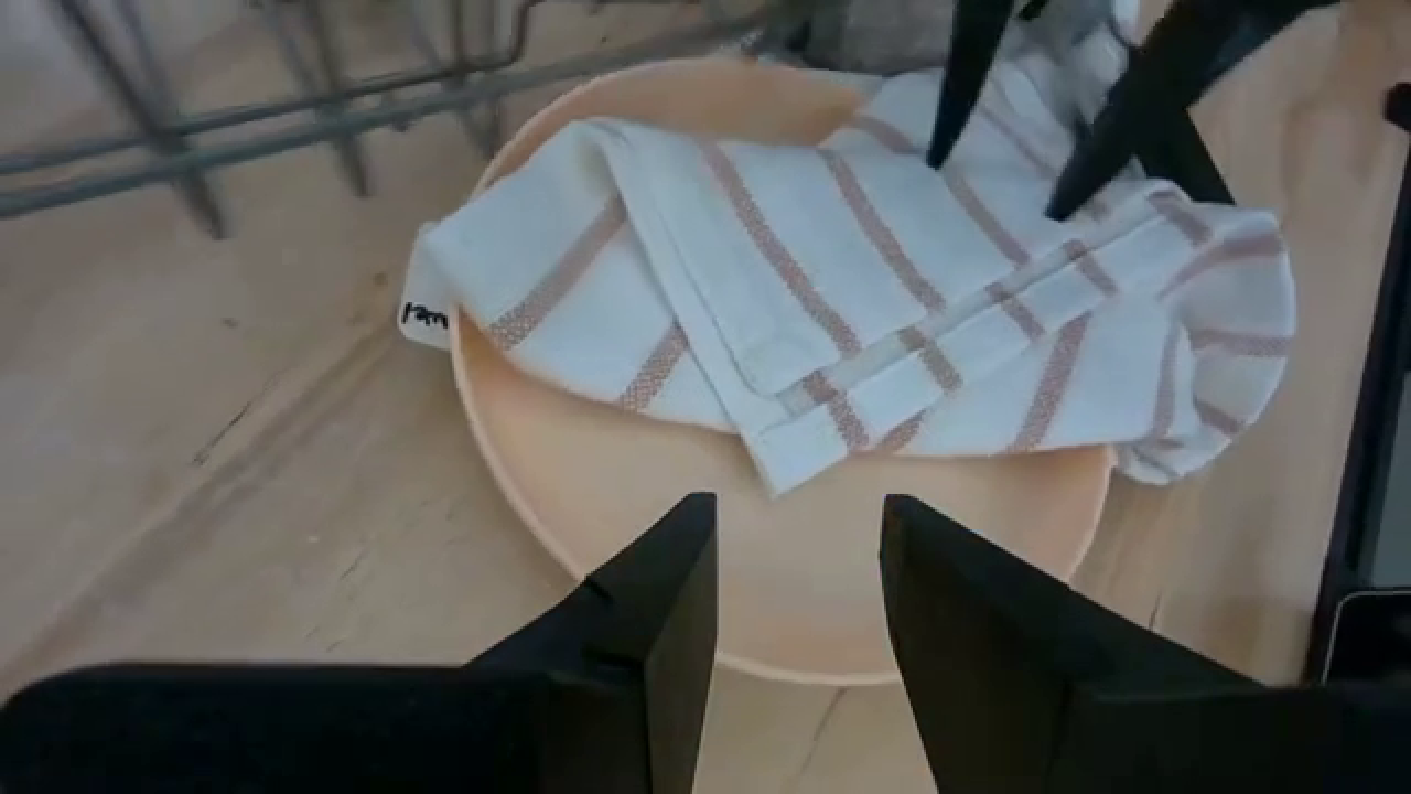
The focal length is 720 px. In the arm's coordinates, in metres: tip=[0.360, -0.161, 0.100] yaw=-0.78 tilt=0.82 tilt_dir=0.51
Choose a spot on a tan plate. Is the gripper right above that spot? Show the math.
Tan plate: at (596, 466)
Spot straight below the gripper: (644, 619)
Gap right in the picture: about -0.017 m
Gap up in the picture: about 0.040 m
Picture right, in the arm's axes = (cos(yaw), sin(yaw)) = (cos(-0.78), sin(-0.78)) = (0.711, -0.703)
Picture up, in the arm's axes = (-sin(yaw), cos(yaw)) = (0.703, 0.711)
Move = gap right * picture right + gap up * picture up = -0.017 * (0.711, -0.703) + 0.040 * (0.703, 0.711) = (0.016, 0.040) m
New position = tip + move = (0.360, -0.161) + (0.016, 0.040) = (0.376, -0.121) m
Length of the move = sqrt(0.016^2 + 0.040^2) = 0.043 m
Lined up (within 0.02 m)? 0.043 >= 0.02, so no
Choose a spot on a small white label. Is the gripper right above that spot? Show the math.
Small white label: at (424, 309)
Spot straight below the gripper: (644, 619)
Gap right in the picture: about -0.068 m
Gap up in the picture: about 0.075 m
Picture right, in the arm's axes = (cos(yaw), sin(yaw)) = (cos(-0.78), sin(-0.78)) = (0.711, -0.703)
Picture up, in the arm's axes = (-sin(yaw), cos(yaw)) = (0.703, 0.711)
Move = gap right * picture right + gap up * picture up = -0.068 * (0.711, -0.703) + 0.075 * (0.703, 0.711) = (0.004, 0.101) m
New position = tip + move = (0.360, -0.161) + (0.004, 0.101) = (0.364, -0.060) m
Length of the move = sqrt(0.004^2 + 0.101^2) = 0.101 m
Lined up (within 0.02 m)? 0.101 >= 0.02, so no
